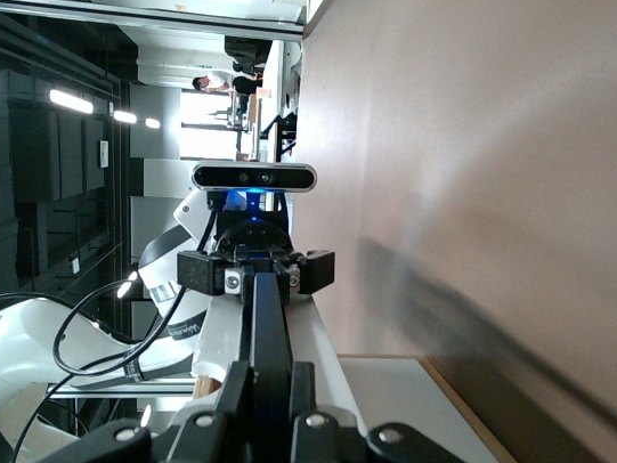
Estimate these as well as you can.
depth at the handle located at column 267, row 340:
17.3 centimeters
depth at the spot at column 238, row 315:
25.8 centimeters
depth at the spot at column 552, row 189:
26.2 centimeters
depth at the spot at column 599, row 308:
22.5 centimeters
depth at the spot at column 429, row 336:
41.9 centimeters
